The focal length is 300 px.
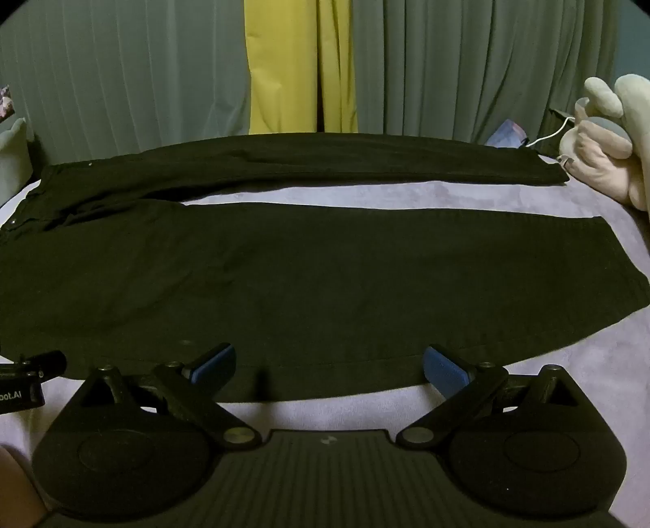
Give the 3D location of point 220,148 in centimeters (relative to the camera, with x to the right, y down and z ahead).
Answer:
(-17.4, -20.3, 41.9)

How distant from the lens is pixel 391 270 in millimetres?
246

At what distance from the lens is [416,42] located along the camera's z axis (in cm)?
82.3

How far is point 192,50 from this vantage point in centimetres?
76.5

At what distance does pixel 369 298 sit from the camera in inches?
8.95

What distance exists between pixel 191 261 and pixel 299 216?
113 millimetres

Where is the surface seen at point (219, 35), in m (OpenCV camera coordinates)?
(-0.384, -0.832, 0.729)

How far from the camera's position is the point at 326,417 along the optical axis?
0.558ft

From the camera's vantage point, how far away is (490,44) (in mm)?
802

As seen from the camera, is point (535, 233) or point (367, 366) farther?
point (535, 233)

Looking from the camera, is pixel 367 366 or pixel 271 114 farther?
pixel 271 114

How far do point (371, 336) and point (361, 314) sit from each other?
0.062ft

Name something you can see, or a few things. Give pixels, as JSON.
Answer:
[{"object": "white cable", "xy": [548, 137]}]

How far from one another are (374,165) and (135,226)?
11.73 inches

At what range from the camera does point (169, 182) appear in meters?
0.33

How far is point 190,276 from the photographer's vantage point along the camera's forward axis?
23.8 cm

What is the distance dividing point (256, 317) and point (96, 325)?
0.14 meters

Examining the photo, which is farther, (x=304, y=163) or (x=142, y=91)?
(x=142, y=91)
